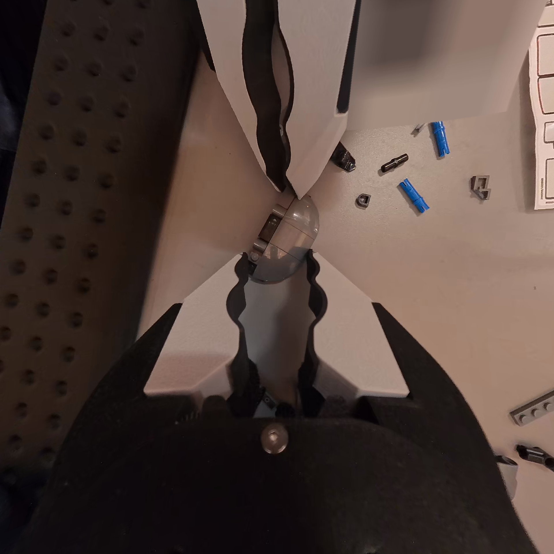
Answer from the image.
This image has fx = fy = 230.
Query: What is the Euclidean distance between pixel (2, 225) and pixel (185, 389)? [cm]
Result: About 18.4cm.
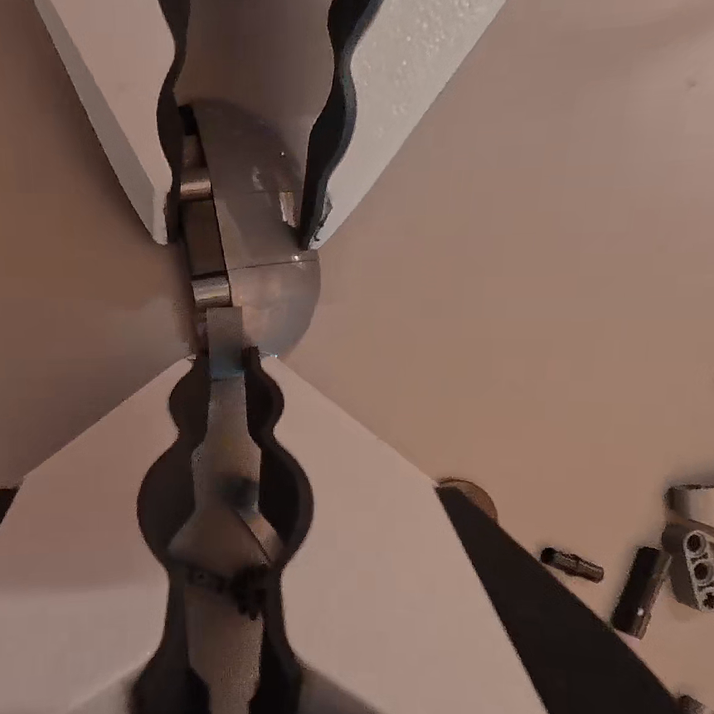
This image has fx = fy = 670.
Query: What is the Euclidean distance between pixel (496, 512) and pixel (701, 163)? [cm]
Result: About 11.0cm.
